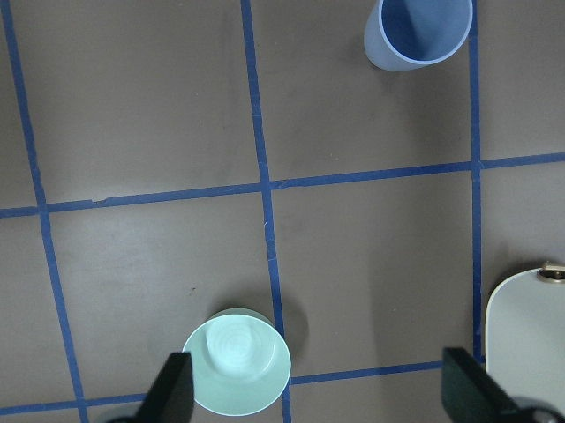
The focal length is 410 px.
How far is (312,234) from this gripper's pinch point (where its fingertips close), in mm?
303

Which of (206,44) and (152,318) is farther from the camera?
(152,318)

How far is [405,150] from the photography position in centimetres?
44.8

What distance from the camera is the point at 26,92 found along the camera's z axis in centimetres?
42.3

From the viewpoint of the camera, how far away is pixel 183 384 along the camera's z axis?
13.2 cm

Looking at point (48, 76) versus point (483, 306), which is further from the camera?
point (483, 306)

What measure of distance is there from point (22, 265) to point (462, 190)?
497 millimetres

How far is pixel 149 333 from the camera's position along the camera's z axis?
47.4 centimetres

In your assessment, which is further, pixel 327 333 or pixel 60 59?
pixel 327 333

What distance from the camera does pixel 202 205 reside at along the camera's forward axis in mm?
451

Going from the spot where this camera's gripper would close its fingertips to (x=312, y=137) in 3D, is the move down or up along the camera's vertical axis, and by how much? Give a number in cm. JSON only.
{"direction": "up", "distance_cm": 13.7}

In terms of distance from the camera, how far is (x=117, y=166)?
0.440 m

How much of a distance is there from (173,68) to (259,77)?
0.294ft

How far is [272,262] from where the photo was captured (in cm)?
46.5

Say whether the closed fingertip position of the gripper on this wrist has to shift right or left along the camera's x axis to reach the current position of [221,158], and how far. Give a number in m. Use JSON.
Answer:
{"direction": "left", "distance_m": 0.080}

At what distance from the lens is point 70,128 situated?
431 mm

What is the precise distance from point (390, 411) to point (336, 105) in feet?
1.223

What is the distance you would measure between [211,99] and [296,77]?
0.092 m

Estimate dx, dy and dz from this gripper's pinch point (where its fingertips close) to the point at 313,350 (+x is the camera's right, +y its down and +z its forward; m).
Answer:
(0.023, 0.107, 0.326)

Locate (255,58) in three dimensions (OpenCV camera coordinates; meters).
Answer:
(-0.030, -0.159, 0.425)

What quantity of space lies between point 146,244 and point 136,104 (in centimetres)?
15.1

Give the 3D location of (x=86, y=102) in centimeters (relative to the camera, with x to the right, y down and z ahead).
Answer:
(-20.5, -11.4, 42.7)

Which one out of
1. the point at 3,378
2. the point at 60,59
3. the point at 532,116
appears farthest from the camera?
the point at 3,378

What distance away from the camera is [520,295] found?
473mm

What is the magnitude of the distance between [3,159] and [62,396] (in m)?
0.281

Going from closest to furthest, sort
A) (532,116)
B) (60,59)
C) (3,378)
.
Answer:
(60,59) < (532,116) < (3,378)

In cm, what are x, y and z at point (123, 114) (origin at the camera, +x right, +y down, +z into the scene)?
(-16.9, -10.2, 43.0)
